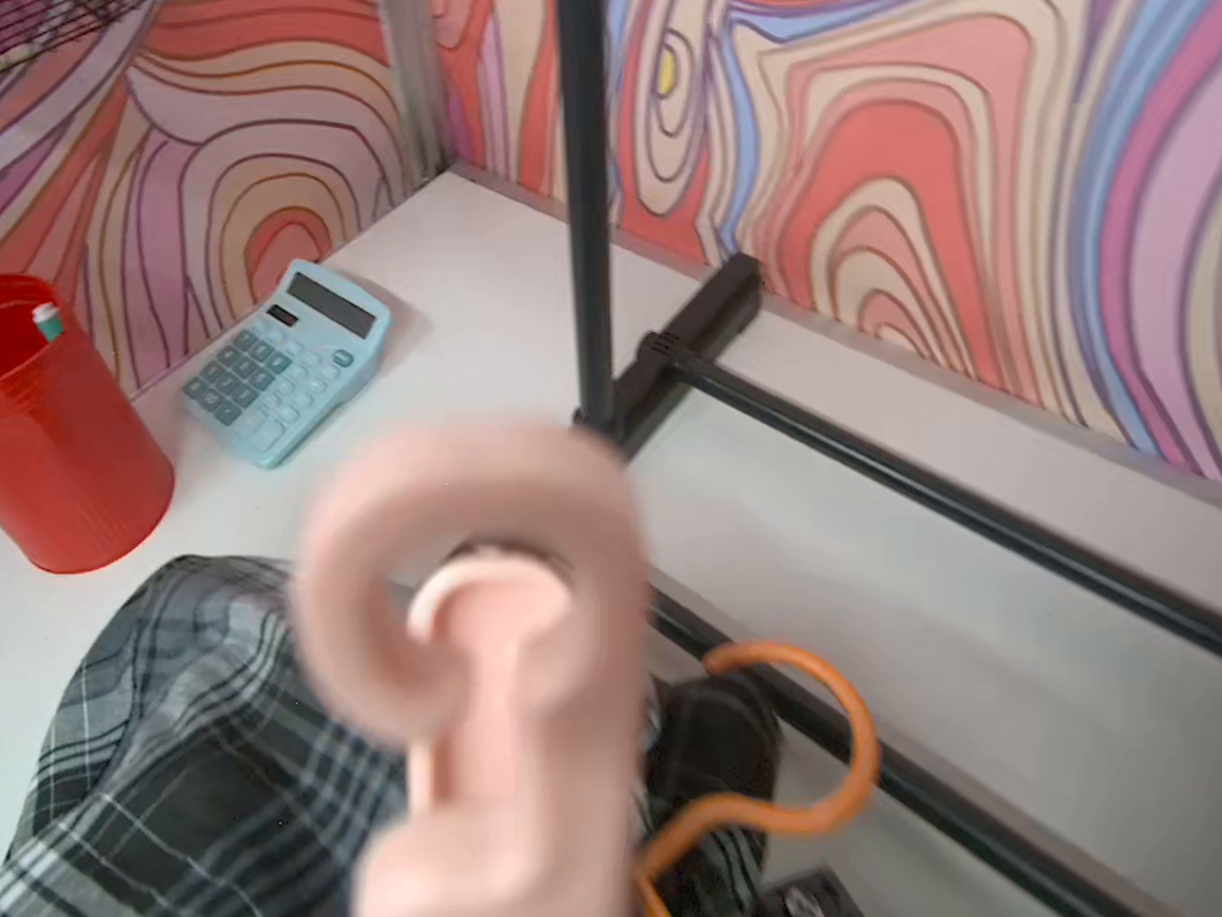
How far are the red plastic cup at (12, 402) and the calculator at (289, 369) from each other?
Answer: The actual distance between the red plastic cup at (12, 402) and the calculator at (289, 369) is close to 19.8cm.
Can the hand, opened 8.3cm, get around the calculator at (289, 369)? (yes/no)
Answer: No.
